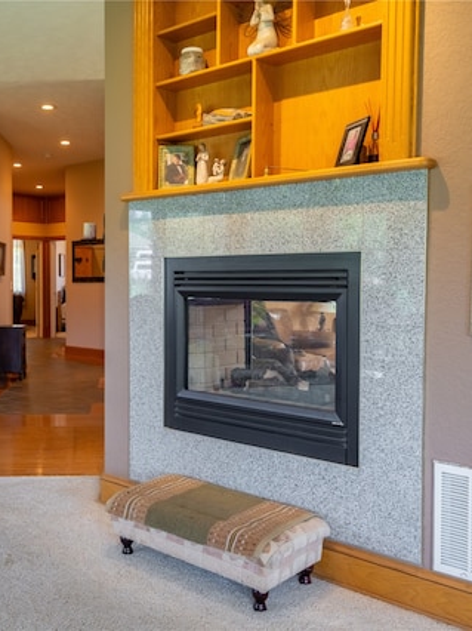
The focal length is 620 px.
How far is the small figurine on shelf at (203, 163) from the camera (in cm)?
297.5
